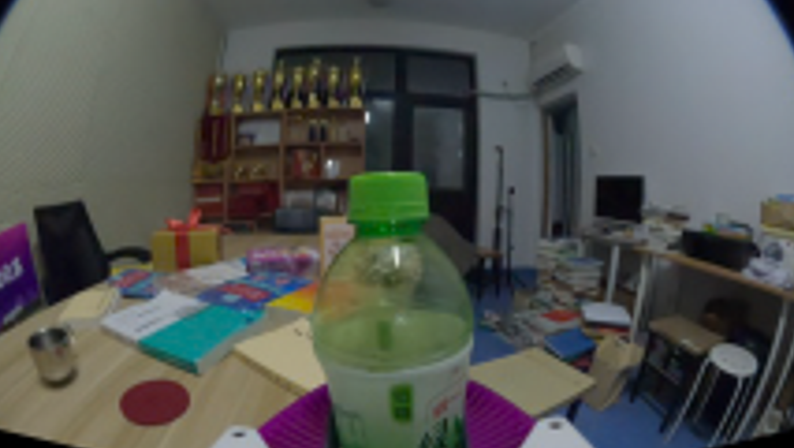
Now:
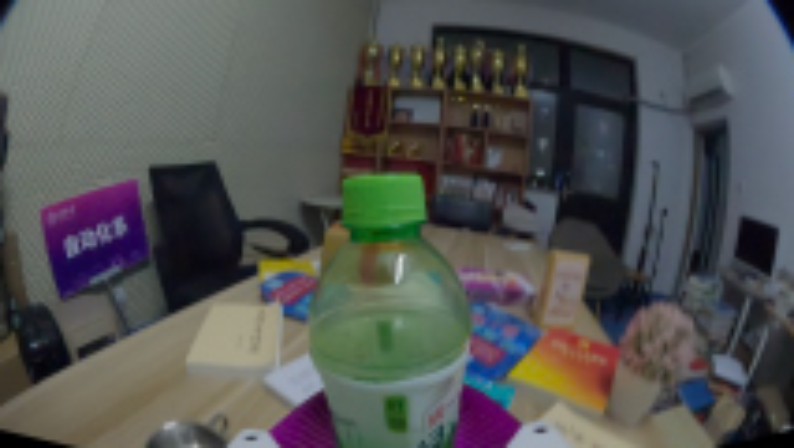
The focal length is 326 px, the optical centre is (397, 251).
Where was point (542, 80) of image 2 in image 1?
[378, 88]
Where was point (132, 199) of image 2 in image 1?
[23, 241]
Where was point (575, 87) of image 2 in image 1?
[412, 91]
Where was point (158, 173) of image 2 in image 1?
[41, 214]
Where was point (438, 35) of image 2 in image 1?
[279, 58]
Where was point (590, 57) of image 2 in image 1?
[427, 60]
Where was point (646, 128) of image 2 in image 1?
[487, 118]
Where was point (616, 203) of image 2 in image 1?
[461, 192]
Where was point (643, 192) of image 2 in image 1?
[487, 177]
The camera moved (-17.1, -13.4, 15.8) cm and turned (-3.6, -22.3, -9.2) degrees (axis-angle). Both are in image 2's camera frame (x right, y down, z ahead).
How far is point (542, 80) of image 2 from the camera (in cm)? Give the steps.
Same point in image 1: (378, 88)
Lens distortion: too large to triangulate
Depth ≈ 264.8 cm
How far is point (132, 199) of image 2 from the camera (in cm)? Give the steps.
Same point in image 1: (23, 241)
Lens distortion: too large to triangulate
Depth ≈ 112.4 cm
